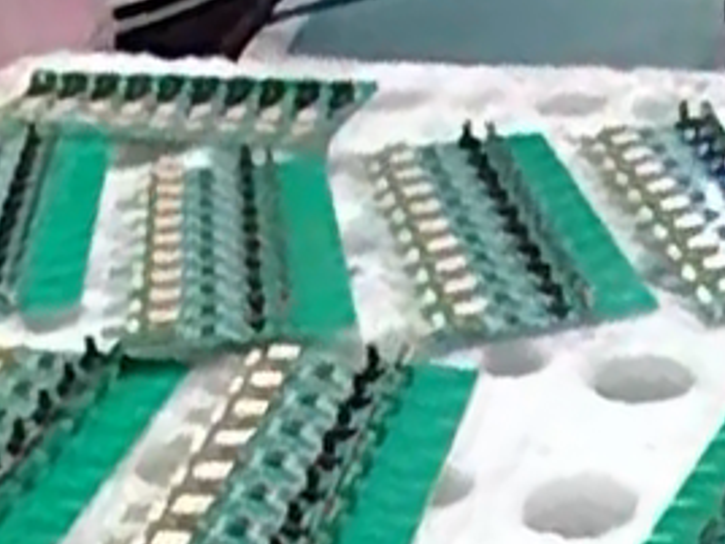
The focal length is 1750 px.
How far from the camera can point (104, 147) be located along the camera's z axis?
24.95 inches

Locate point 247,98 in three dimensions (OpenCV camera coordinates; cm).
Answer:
(-4.2, -6.3, 65.0)

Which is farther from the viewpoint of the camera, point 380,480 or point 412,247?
point 412,247

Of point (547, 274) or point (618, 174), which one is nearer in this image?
point (547, 274)

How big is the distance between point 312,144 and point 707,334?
7.69 inches

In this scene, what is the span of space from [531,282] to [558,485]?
97 millimetres

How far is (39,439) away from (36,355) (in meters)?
0.04

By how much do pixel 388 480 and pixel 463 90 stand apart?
0.26m

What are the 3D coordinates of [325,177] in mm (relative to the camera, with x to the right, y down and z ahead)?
(-12, -31, 584)

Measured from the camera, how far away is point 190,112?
65.1 centimetres

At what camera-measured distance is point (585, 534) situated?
0.39 m

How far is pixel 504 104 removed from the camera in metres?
0.63

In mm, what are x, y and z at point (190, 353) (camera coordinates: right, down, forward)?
(-46, 22, 478)

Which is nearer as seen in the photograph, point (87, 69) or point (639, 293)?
point (639, 293)

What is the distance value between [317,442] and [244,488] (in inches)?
0.95

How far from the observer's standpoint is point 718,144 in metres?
0.57

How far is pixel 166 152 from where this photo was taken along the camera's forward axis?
61.2cm

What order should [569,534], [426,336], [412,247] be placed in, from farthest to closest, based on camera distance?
[412,247]
[426,336]
[569,534]

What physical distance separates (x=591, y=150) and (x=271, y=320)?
0.465ft

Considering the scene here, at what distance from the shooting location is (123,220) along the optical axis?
0.56m

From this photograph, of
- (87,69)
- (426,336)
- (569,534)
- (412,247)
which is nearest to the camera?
(569,534)

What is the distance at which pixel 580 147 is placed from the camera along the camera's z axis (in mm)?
578

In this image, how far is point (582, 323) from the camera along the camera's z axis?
0.47 meters
